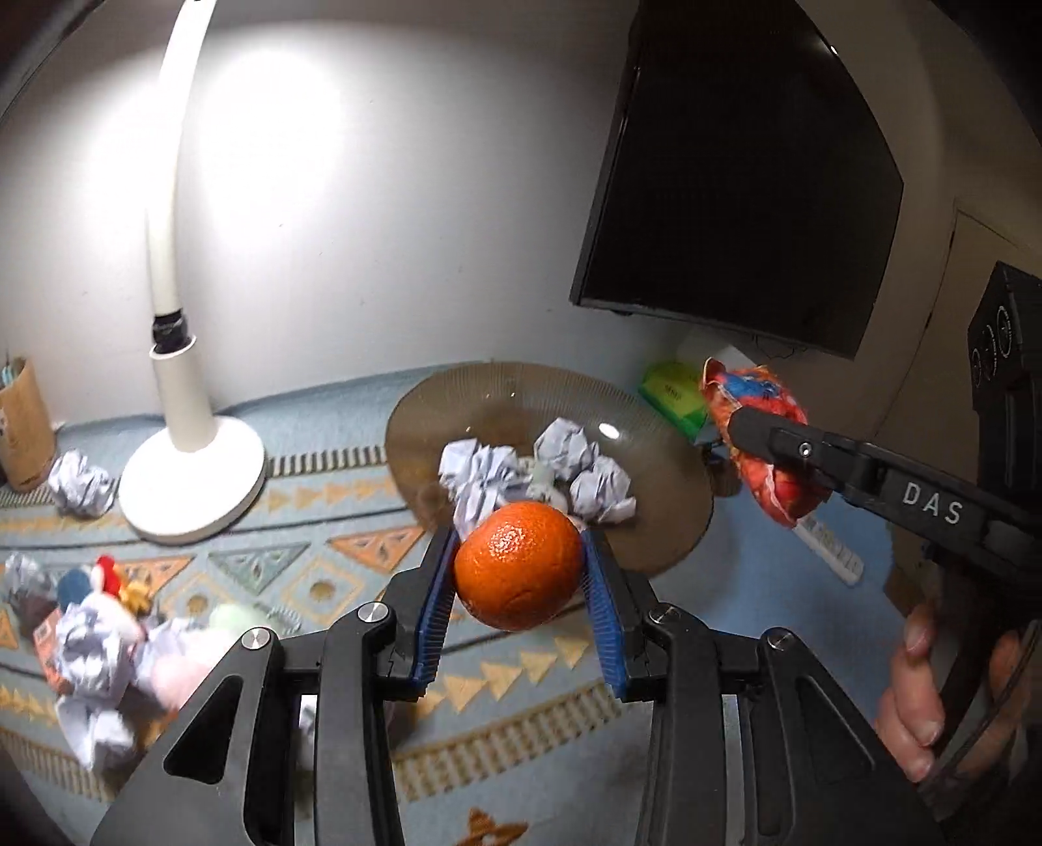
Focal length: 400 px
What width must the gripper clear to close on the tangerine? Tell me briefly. About 37mm, judging by the image.
